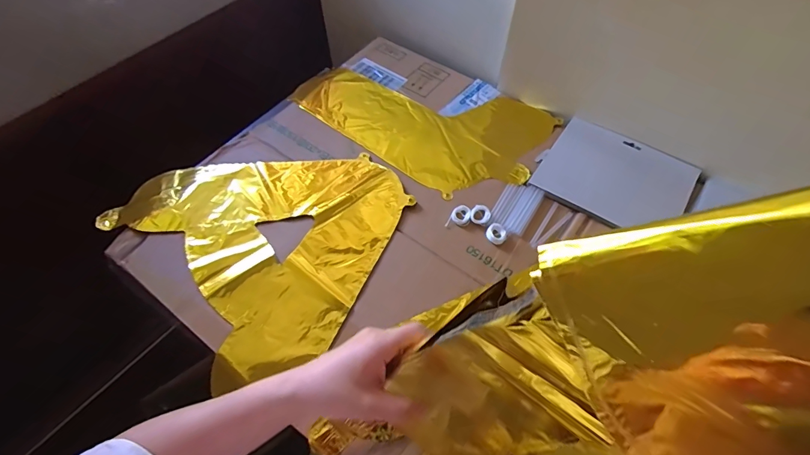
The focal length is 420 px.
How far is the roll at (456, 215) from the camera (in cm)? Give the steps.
Opposite edges: (447, 220), (470, 220)
Real span ≈ 3.0 cm
Span in the image = 470 - 447 = 23 px
Distance from the camera = focal length * real span / span in the image = 420 * 3.0 / 23 = 54.8 cm
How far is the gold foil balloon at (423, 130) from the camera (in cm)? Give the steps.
Opposite edges: (289, 97), (543, 142)
Real span ≈ 40.7 cm
Span in the image = sqrt((543 - 289)^2 + (142 - 97)^2) = 258 px
Distance from the camera = focal length * real span / span in the image = 420 * 40.7 / 258 = 66.3 cm
